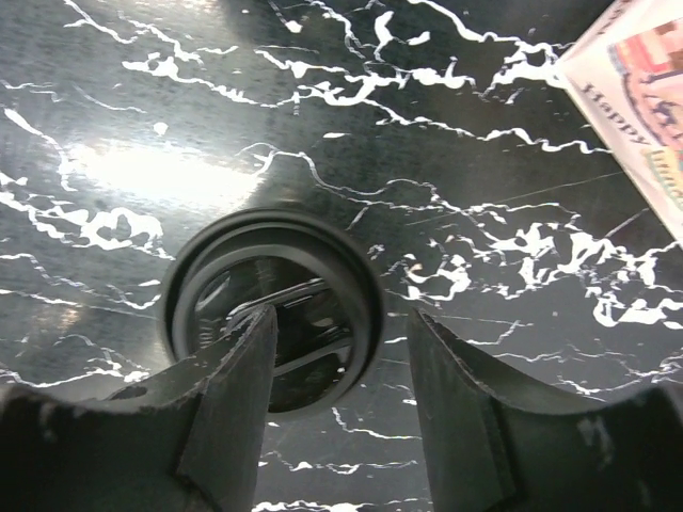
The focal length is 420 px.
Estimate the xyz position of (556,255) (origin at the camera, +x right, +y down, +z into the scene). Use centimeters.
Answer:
(13.5, -0.3, 26.7)

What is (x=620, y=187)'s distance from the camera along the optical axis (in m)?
0.259

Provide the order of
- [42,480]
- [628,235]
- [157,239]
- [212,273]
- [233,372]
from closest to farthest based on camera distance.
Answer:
[42,480]
[233,372]
[212,273]
[157,239]
[628,235]

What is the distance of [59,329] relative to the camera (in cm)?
25.5

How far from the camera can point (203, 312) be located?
0.150 meters

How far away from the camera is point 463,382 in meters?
0.081

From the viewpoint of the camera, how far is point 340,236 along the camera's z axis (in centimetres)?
16.0

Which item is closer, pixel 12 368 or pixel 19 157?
pixel 19 157

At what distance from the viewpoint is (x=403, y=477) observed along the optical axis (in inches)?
11.96

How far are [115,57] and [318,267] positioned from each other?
17.3cm

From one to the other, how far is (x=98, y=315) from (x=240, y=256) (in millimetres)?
164

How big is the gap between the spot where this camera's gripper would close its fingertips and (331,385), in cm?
3.3

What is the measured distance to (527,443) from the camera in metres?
0.052

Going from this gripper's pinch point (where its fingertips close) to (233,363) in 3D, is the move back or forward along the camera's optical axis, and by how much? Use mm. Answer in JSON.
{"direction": "back", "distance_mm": 56}

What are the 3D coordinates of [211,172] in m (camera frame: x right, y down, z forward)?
(-0.076, -0.050, 0.237)

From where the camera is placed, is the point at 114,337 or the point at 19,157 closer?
the point at 19,157

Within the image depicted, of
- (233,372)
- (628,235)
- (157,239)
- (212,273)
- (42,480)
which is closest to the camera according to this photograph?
(42,480)

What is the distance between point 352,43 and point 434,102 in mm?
56

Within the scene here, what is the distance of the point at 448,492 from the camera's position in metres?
0.090

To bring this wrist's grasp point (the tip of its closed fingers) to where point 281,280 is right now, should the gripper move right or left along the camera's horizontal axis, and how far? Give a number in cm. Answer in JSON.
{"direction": "left", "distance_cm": 2.1}

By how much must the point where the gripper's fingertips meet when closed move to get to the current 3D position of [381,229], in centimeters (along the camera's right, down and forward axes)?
(2.3, -3.8, 10.5)

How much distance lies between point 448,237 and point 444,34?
4.50 inches

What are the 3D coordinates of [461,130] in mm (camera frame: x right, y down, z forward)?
(67, -75, 242)

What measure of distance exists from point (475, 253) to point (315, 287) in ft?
0.484

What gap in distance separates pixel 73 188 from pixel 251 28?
0.133m

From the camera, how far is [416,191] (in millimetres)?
249
